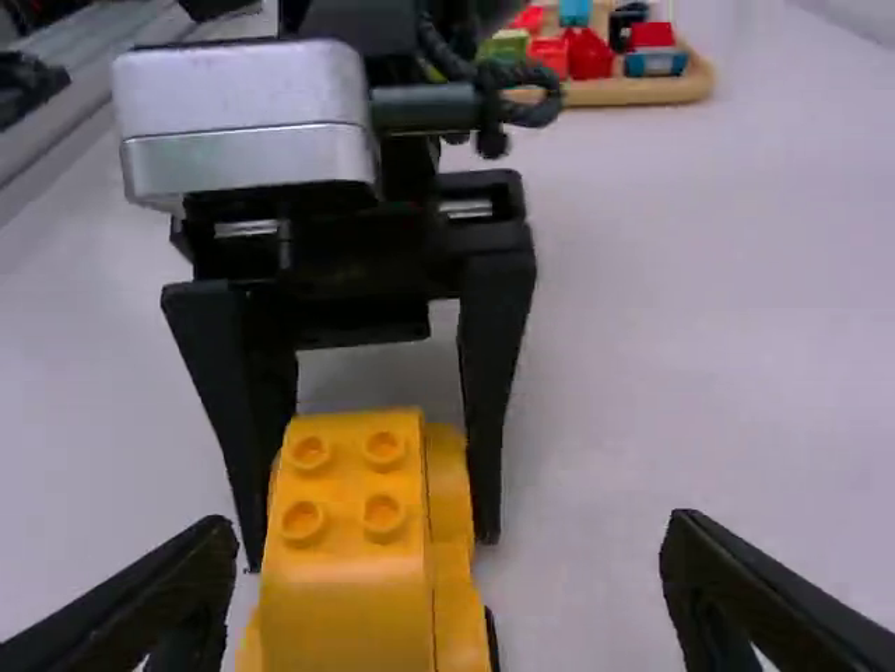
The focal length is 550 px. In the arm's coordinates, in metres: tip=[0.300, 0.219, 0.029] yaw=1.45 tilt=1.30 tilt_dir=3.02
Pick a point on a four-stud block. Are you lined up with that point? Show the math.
Four-stud block: at (357, 490)
Spot straight below the gripper: (459, 629)
Error right in the picture ≈ -0.021 m
Error up in the picture ≈ 0.020 m
Picture right, in the arm's axes = (cos(yaw), sin(yaw)) = (cos(1.45), sin(1.45)) = (0.121, 0.993)
Picture up, in the arm's axes = (-sin(yaw), cos(yaw)) = (-0.993, 0.121)
Move = error right × picture right + error up × picture up = -0.021 × (0.121, 0.993) + 0.020 × (-0.993, 0.121) = (-0.022, -0.018) m
Goal = tip + move = (0.300, 0.219) + (-0.022, -0.018) = (0.278, 0.201) m
Length of the move = √((-0.022)² + (-0.018)²) = 0.028 m
Lined up (within 0.02 m)? 0.028 ≥ 0.02, so no
